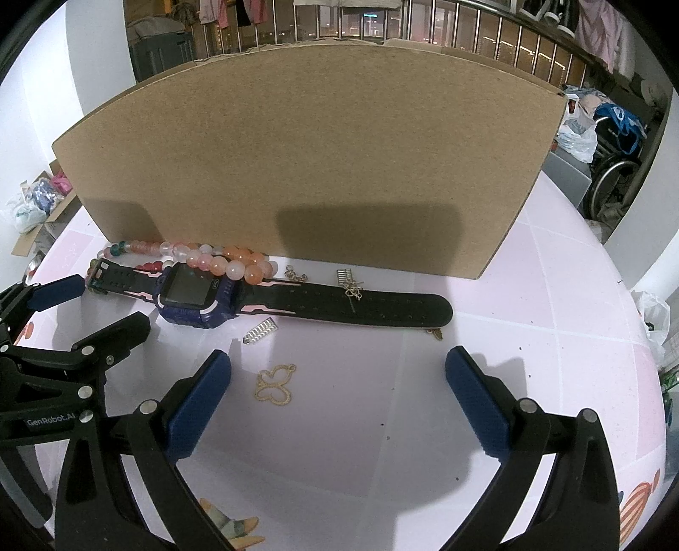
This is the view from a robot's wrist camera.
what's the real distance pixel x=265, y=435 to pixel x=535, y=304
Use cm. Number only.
17.5
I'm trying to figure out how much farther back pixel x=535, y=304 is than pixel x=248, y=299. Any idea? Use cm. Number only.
2.1
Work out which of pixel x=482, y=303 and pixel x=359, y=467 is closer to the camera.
pixel x=359, y=467
